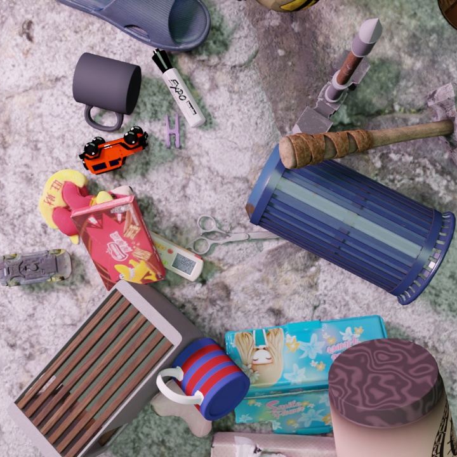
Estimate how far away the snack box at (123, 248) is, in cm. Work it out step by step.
Endpoints: (106, 201), (140, 283)
Actual span: about 12.4 cm
Span in pixels = sqrt((140 - 106)^2 + (283 - 201)^2) = 89 px
Focal length: about 580 px
Distance = focal length * actual span / span in pixels = 580 * 12.4 / 89 = 80.8 cm
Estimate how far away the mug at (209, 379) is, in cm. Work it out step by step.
Endpoints: (179, 354), (234, 409)
Actual span: about 10.0 cm
Span in pixels = sqrt((234 - 179)^2 + (409 - 354)^2) = 78 px
Distance = focal length * actual span / span in pixels = 580 * 10.0 / 78 = 74.4 cm
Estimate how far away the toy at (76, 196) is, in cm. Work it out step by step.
Endpoints: (70, 240), (130, 186)
Actual span: about 11.4 cm
Span in pixels = sqrt((130 - 70)^2 + (240 - 186)^2) = 81 px
Distance = focal length * actual span / span in pixels = 580 * 11.4 / 81 = 81.6 cm
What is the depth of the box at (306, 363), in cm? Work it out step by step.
Endpoints: (224, 335), (388, 335)
Actual span: about 22.9 cm
Span in pixels = 388 - 224 = 164 px
Distance = focal length * actual span / span in pixels = 580 * 22.9 / 164 = 81.0 cm
